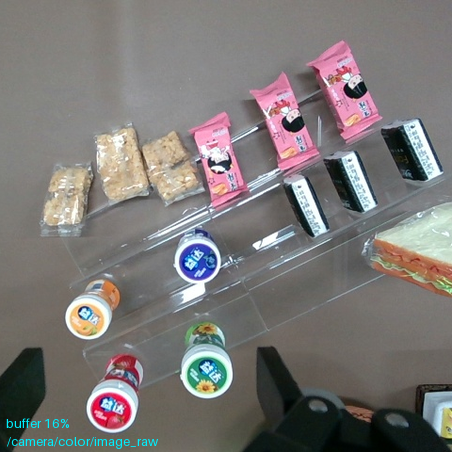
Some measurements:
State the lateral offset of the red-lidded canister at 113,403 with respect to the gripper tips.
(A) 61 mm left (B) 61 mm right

(A)

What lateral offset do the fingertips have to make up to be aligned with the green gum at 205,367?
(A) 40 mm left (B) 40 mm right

(B)

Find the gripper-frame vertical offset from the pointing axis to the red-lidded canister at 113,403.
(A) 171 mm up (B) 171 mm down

(B)

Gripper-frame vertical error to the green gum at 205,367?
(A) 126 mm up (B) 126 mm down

(B)

